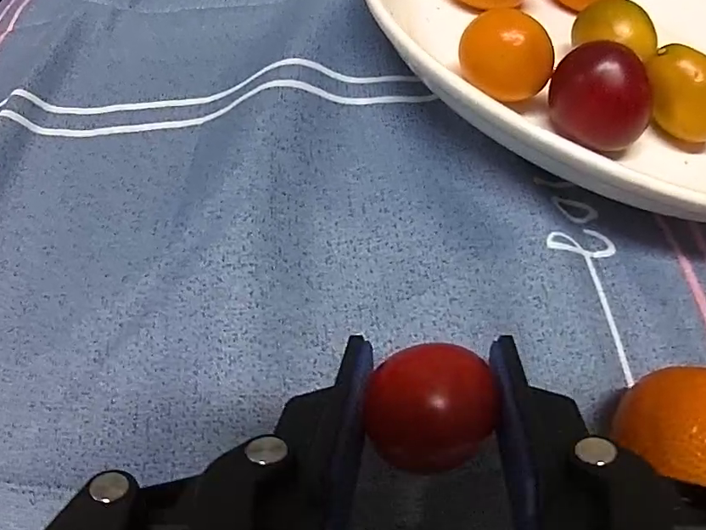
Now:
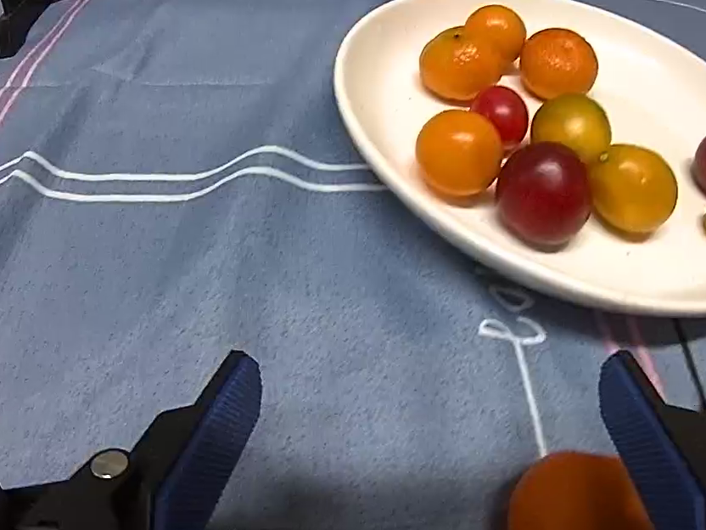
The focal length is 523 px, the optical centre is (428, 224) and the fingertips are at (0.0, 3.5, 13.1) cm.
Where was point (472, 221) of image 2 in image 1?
[525, 127]
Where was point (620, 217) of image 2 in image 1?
[677, 124]
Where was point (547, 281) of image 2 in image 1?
[628, 182]
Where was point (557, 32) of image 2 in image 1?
out of view
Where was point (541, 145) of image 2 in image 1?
[597, 44]
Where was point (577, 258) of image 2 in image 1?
[641, 165]
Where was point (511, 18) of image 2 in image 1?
out of view
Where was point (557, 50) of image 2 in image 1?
out of view
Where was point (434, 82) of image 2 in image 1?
out of view
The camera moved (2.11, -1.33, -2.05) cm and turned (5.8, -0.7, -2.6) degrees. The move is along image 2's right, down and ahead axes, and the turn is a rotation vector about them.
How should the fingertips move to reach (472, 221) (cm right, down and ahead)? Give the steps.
Match in image 1: (525, 127)
Lens distortion: small
Corrected for the turn = (525, 127) rotated by (-5.8, 0.7, 2.6) degrees = (533, 185)
Disparity in x = 533 - 472 = 61 px
Pixels from centre = 533 - 428 = 105 px
Depth = (focal length × move right - pixels from centre × move ahead) / disparity = (523 × 2.11 - 105 × (-2.05)) / 61 = (1103.53 - (-215.25)) / 61 = 1318.78 / 61 = 21.6 cm
Right of the camera = (x - centre x) × depth / focal length = (472 - 428) × 21.6 / 523 = 1.8 cm
Down from the camera = (y - centre y) × depth / focal length = (221 - 224) × 21.6 / 523 = -0.1 cm
Offset = (right, down, depth) - fingertips = (1.8, -0.1, 21.6) - (0.0, 3.5, 13.1) = (1.8, -3.6, 8.5) cm
If I closed now, would that point be between the fingertips? no
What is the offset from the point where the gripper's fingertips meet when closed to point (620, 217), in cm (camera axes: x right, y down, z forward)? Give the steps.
Match in image 1: (677, 124)
Lens distortion: too large to triangulate
Depth ≈ 20.7 cm
Right of the camera ≈ 8.0 cm
Down from the camera ≈ -0.3 cm
Offset = (right, down, depth) - fingertips = (8.0, -0.3, 20.7) - (0.0, 3.5, 13.1) = (8.0, -3.8, 7.6) cm
If I closed now, would that point be between the fingertips? no
